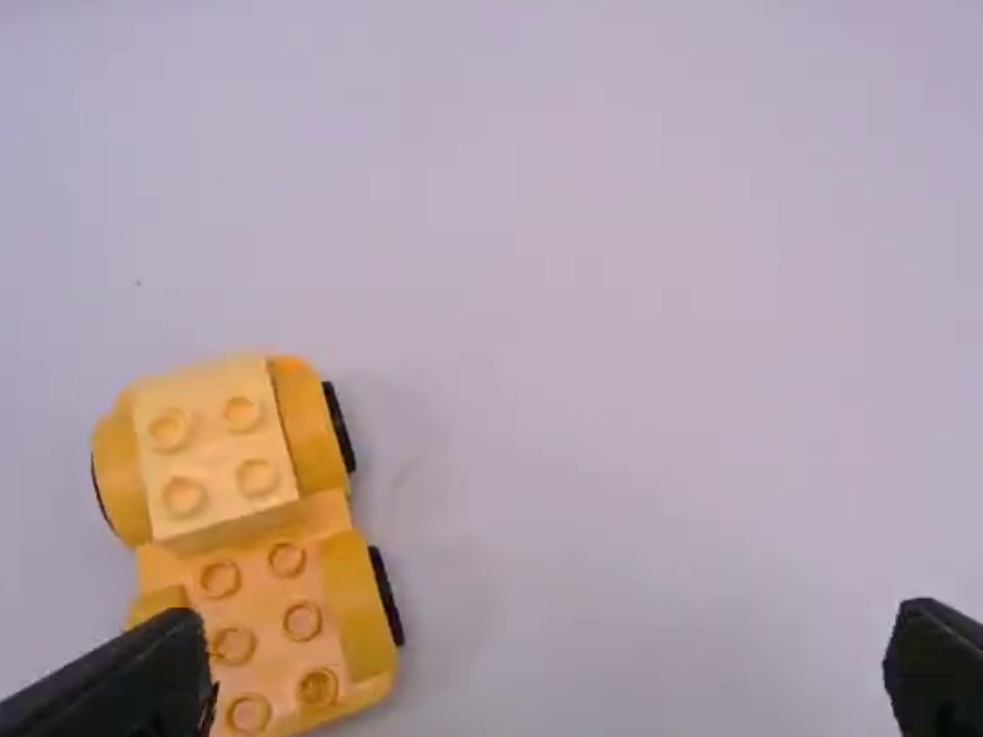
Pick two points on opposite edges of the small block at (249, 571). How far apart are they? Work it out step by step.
True size ≈ 9.1 cm
Edge pixels: (192, 366), (295, 734)
Apparent size = √((295 - 192)² + (734 - 366)²) = 382 px
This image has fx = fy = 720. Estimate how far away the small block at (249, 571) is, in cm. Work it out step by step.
Depth = focal length · true size / apparent size = 720 · 9.1 / 382 = 17.2 cm
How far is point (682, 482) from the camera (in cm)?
22.4
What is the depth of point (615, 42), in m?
0.297
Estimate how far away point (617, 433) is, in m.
0.227
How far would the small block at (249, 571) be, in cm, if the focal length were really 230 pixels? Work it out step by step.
Depth = focal length · true size / apparent size = 230 · 9.1 / 382 = 5.5 cm
